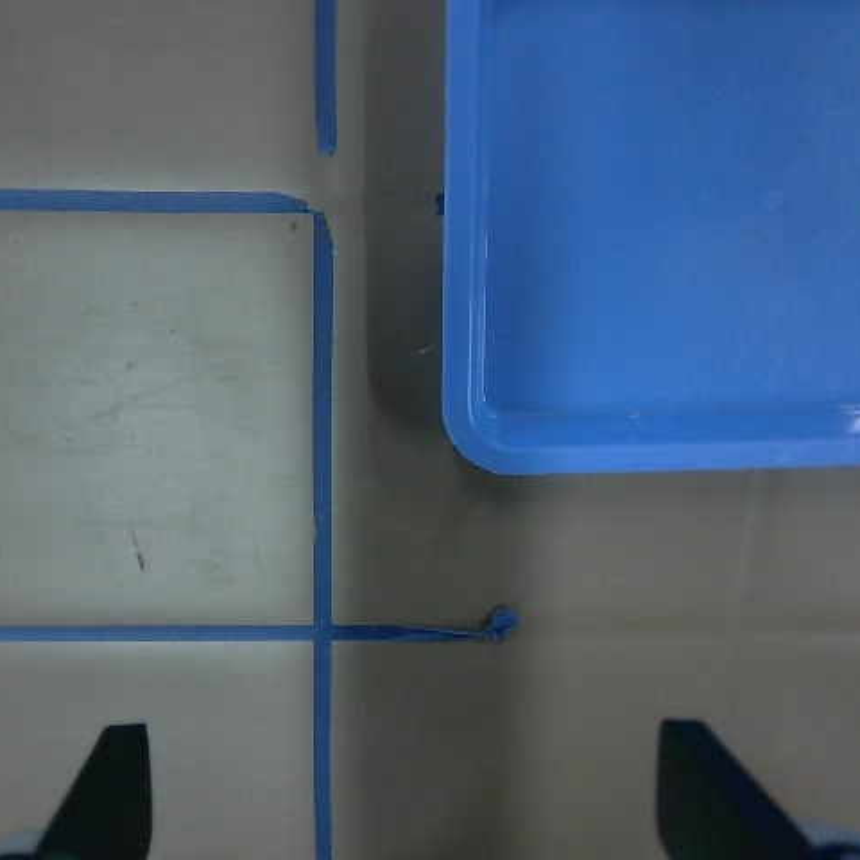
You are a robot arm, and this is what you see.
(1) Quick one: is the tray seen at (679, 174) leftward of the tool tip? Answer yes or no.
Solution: no
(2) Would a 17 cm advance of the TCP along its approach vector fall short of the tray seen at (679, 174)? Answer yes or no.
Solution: yes
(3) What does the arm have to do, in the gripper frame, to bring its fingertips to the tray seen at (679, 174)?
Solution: right: 15.3 cm; up: 15.8 cm; forward: 26.4 cm
